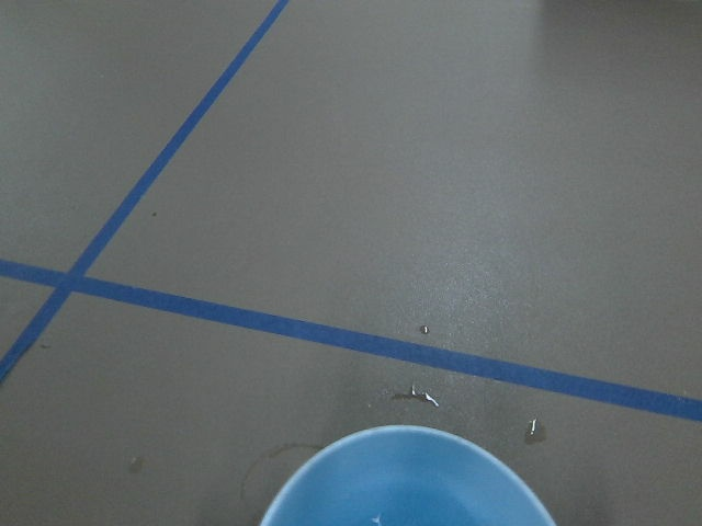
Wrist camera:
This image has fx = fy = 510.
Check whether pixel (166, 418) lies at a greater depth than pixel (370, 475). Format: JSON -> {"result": true}
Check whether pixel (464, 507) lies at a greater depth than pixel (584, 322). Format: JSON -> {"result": false}
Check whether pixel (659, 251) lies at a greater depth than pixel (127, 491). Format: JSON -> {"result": true}
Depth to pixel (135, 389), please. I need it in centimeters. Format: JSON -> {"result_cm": 23.3}
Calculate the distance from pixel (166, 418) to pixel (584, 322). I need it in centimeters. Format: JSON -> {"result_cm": 19.9}
